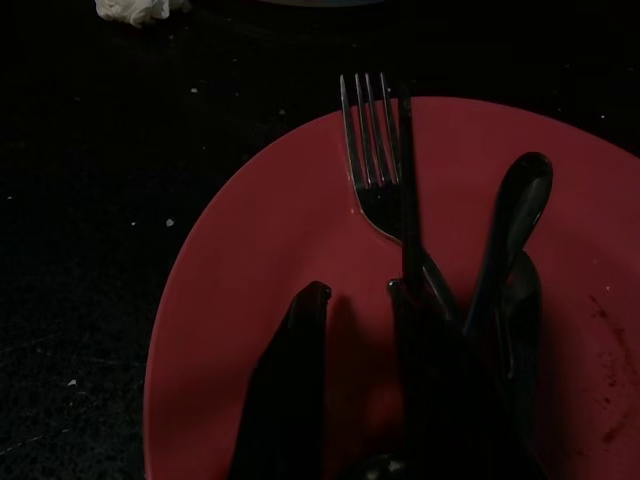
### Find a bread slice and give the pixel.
no bread slice visible

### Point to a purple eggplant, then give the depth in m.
not in view

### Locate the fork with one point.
370,150

